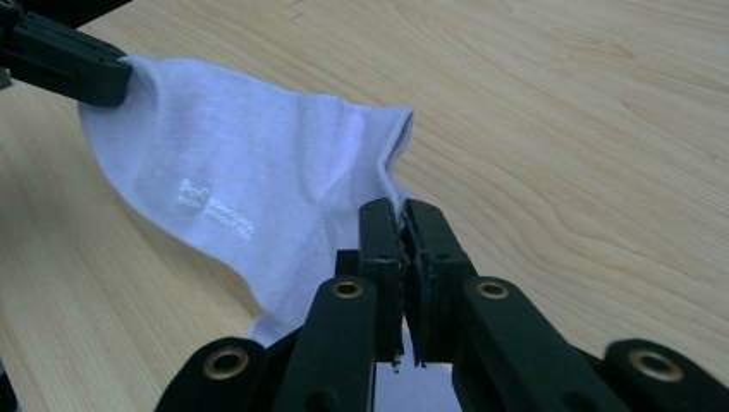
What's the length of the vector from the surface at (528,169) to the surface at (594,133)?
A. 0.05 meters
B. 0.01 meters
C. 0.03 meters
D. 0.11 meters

A

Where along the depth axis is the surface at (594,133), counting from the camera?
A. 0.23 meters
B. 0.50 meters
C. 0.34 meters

A

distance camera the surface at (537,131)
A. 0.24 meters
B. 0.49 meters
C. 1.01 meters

A

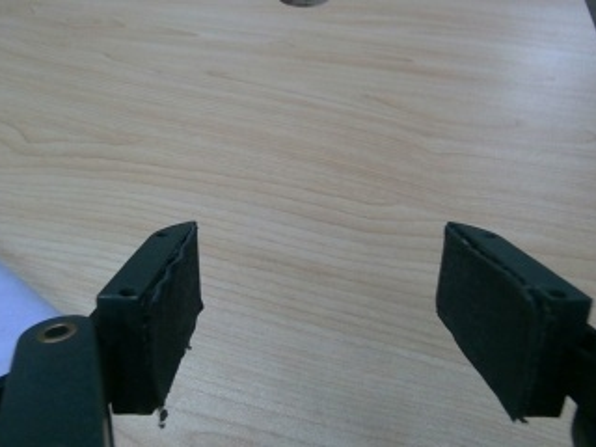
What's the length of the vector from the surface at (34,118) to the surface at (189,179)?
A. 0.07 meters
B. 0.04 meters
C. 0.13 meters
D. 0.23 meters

C

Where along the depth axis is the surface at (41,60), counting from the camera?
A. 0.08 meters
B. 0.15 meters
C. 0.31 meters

C

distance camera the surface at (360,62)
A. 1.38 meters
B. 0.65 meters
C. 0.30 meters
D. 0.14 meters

C

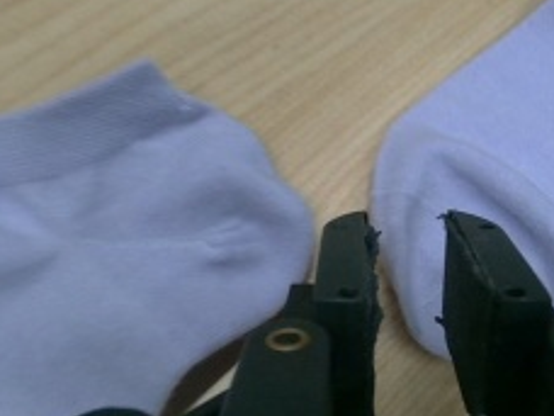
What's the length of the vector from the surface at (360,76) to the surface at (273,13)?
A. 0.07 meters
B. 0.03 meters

B

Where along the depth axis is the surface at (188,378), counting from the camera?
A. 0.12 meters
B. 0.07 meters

A

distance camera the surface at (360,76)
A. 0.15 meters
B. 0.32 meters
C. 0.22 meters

A

